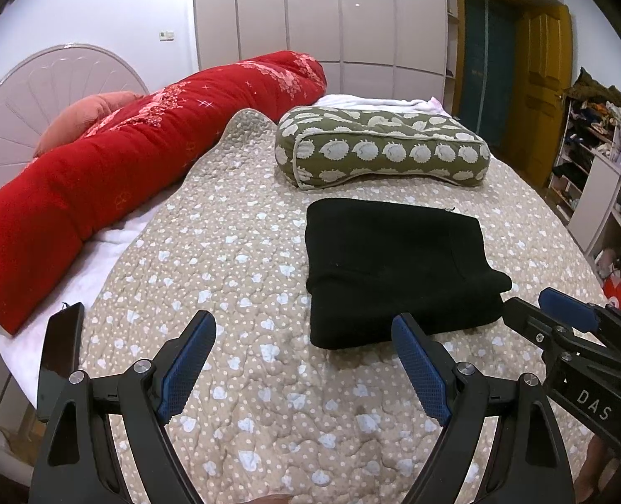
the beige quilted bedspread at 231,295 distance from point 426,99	2.233 m
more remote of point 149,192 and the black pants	Point 149,192
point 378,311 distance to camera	0.180 m
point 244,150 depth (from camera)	0.543 m
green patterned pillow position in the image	381,154
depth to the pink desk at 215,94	Can't see any pink desk
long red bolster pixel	111,187
